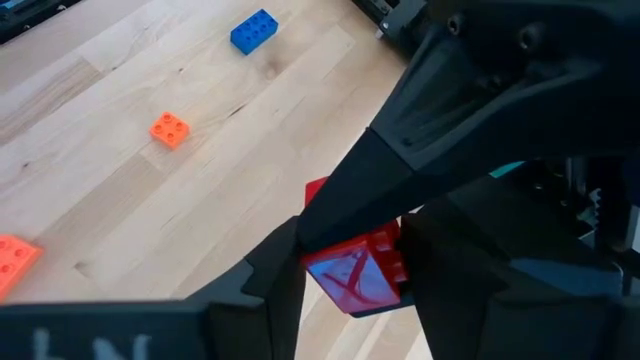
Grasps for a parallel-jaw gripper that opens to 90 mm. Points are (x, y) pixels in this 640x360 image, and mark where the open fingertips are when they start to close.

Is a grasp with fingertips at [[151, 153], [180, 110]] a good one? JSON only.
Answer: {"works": true}

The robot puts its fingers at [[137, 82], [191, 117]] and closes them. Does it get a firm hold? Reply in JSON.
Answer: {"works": false, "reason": "misses"}

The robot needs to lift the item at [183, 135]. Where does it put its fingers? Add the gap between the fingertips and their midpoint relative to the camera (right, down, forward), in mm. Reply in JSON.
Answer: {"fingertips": [[150, 120], [190, 146]], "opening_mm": 55, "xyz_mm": [-179, -56, 393]}

